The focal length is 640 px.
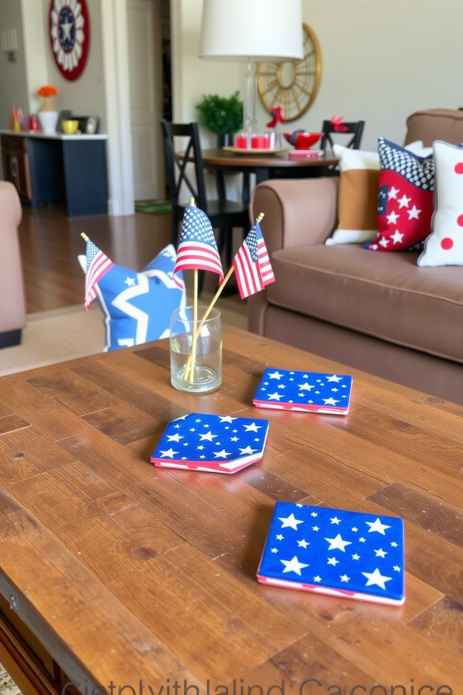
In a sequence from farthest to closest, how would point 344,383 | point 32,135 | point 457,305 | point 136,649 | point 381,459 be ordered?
1. point 32,135
2. point 457,305
3. point 344,383
4. point 381,459
5. point 136,649

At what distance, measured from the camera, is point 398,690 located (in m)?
0.60

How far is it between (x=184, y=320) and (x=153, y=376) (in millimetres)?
145

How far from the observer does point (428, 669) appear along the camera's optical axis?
624 mm

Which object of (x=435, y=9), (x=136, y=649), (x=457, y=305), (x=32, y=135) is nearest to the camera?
(x=136, y=649)

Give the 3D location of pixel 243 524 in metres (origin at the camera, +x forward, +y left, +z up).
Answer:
(0.85, -0.02, -0.24)

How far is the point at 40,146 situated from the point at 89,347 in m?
4.67

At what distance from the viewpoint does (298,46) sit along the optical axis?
11.6ft

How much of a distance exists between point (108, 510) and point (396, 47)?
4.34m

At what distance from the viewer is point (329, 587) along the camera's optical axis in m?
0.71

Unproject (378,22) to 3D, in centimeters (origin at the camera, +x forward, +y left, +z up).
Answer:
(443, -102, 226)

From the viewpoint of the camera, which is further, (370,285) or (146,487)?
(370,285)

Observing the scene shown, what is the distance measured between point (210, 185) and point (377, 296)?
408cm

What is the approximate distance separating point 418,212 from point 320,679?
182 centimetres

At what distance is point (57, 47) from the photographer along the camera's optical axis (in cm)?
666

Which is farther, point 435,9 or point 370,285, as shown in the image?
point 435,9

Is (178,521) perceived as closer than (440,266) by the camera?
Yes

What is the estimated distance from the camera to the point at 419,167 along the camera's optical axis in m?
2.16

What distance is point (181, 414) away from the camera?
3.87 feet

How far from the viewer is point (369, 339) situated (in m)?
2.04

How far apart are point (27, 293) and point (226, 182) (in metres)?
2.86

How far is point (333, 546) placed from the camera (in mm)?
786

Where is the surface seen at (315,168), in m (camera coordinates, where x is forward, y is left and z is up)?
(3.53, -0.46, 0.99)
